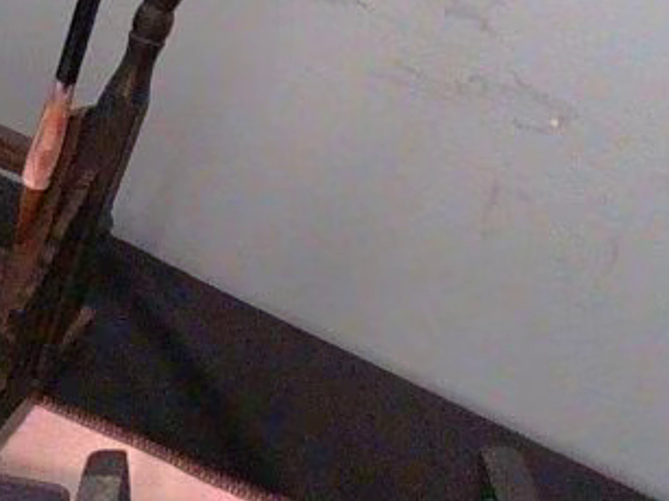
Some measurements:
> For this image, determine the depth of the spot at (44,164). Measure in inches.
Its depth is about 10.7 inches.
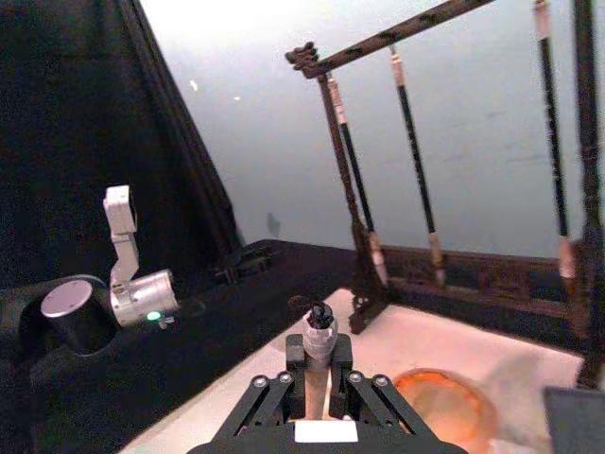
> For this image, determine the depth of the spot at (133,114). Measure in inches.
Its depth is about 39.1 inches.
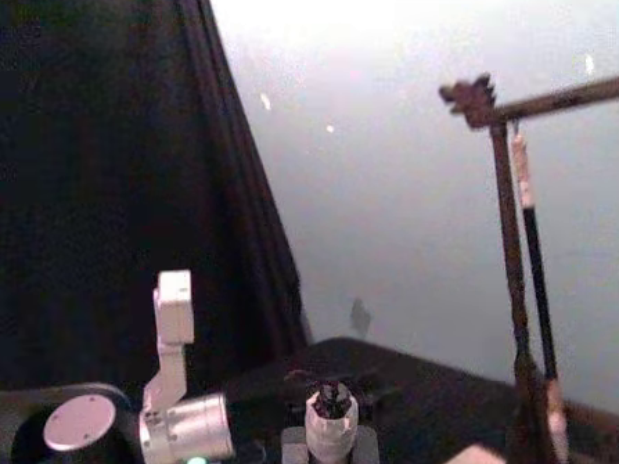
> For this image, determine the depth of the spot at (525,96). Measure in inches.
Its depth is about 22.2 inches.
